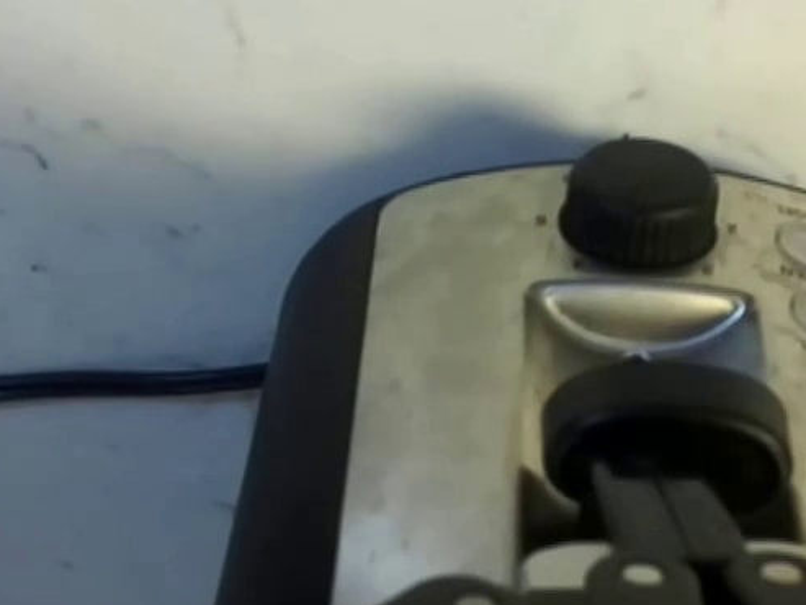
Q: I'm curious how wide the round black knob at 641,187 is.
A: Around 2.7cm, I'd say.
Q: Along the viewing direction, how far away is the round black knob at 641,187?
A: Approximately 21.3cm.
